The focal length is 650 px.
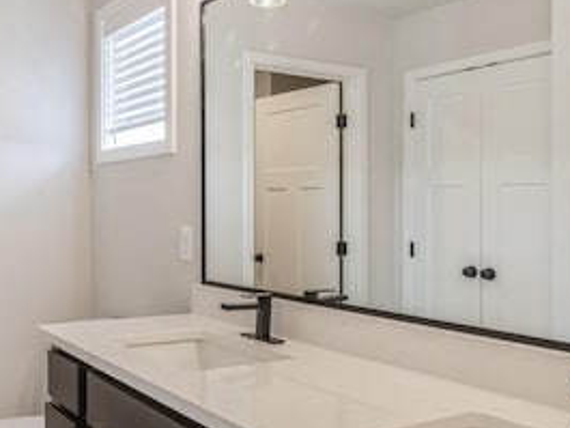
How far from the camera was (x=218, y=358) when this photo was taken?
6.35 ft

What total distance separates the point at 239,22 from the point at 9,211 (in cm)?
141

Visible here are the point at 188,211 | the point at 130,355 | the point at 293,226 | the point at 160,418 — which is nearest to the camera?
the point at 160,418

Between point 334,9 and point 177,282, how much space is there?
1.17 meters

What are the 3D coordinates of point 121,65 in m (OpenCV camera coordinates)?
(-0.73, -0.66, 2.81)

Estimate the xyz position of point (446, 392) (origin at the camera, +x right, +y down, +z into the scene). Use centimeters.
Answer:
(31, 36, 137)

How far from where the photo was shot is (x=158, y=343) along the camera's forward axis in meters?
1.91

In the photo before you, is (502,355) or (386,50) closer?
(502,355)

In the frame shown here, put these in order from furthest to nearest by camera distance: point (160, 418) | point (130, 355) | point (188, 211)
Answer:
point (188, 211)
point (130, 355)
point (160, 418)

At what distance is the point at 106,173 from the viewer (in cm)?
291

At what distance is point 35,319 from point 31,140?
0.83m

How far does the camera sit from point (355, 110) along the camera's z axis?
1.75 meters

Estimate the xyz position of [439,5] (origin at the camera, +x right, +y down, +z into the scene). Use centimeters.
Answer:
(34, -47, 156)

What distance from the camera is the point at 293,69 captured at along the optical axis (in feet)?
6.48

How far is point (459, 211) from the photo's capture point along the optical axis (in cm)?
151

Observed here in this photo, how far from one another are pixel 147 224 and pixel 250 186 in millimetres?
665

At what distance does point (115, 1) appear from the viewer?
279cm

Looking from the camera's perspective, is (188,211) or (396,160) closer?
(396,160)

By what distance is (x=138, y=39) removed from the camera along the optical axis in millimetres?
2683

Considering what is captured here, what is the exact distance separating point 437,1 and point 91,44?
1961mm

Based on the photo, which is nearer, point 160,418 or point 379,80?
point 160,418

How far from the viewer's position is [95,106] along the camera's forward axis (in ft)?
9.78

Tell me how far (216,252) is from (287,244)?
37 cm
